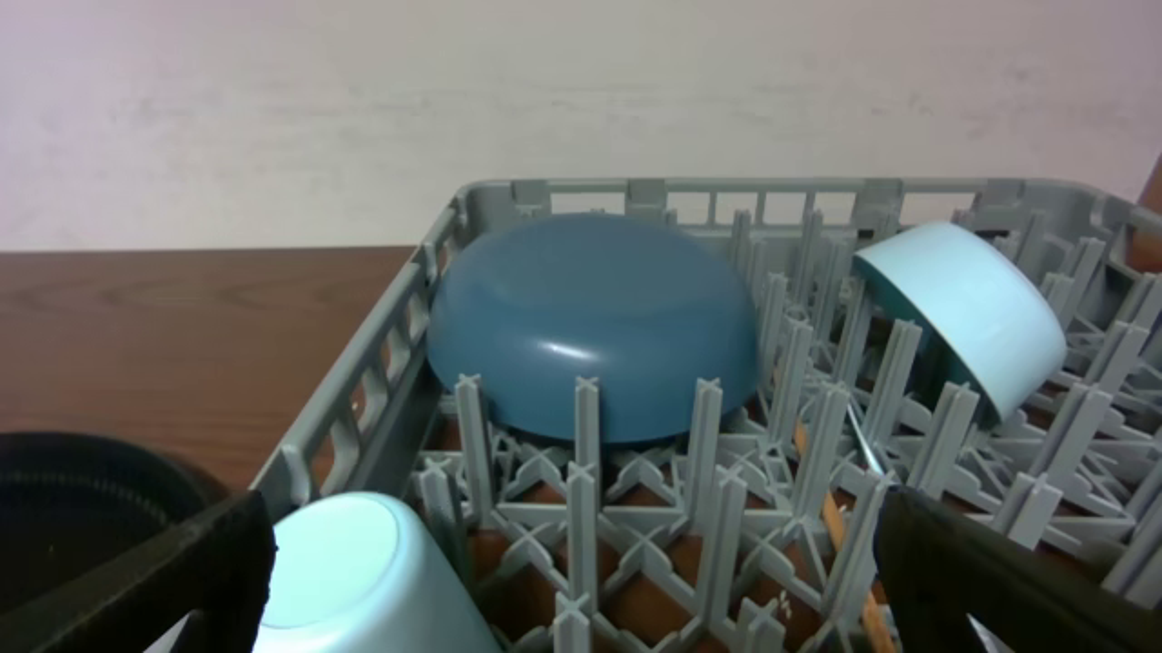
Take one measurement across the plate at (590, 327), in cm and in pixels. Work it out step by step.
Actual size ≈ 17.8 cm
Edges: (429, 331), (756, 331)
Size in pixels = 756 − 429 = 327 px
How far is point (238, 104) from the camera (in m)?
0.55
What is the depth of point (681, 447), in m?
0.32
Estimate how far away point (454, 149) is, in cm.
56.4
